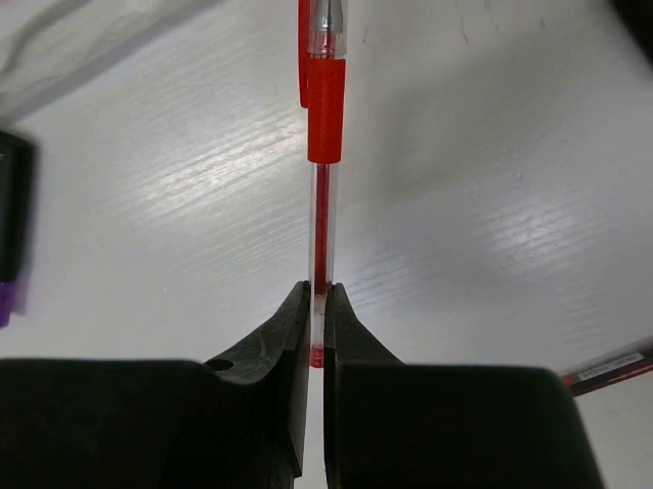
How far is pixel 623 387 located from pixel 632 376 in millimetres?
11

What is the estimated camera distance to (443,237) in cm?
18.6

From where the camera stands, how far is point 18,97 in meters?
0.179

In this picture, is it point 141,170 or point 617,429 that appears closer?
point 141,170

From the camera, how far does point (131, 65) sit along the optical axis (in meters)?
0.170

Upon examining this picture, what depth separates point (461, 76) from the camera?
161 millimetres

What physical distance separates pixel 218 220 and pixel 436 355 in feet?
0.427

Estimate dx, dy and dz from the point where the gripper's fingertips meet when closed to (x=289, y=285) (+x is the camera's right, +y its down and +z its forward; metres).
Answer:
(-0.017, 0.003, 0.053)

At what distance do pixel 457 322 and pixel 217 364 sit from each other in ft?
0.499

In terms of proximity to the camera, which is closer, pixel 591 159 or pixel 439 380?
pixel 439 380

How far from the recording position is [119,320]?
0.717 feet

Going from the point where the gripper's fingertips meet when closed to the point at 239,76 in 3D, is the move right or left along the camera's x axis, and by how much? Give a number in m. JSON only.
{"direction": "left", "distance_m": 0.035}

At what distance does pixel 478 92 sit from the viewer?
16.2 cm

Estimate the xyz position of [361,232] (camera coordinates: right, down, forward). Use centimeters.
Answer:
(1.2, -0.4, 18.8)

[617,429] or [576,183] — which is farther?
[617,429]

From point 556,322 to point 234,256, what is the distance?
0.163m

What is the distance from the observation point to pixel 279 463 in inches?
2.74

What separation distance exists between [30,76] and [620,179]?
0.857 ft

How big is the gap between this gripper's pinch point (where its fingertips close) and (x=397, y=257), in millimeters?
56

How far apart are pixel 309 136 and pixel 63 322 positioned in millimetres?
195

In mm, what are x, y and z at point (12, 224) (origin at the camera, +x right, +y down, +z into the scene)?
(-157, -8, 192)

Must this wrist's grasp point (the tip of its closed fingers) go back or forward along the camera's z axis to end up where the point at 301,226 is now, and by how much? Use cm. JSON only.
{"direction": "forward", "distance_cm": 4.1}

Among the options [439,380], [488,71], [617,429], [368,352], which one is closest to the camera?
[439,380]

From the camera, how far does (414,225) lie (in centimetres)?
18.5

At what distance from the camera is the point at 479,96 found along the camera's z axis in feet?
0.535

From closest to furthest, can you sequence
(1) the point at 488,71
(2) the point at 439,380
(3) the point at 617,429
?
(2) the point at 439,380 → (1) the point at 488,71 → (3) the point at 617,429

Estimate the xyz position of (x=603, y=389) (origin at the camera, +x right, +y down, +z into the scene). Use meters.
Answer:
(0.141, 0.078, 0.208)
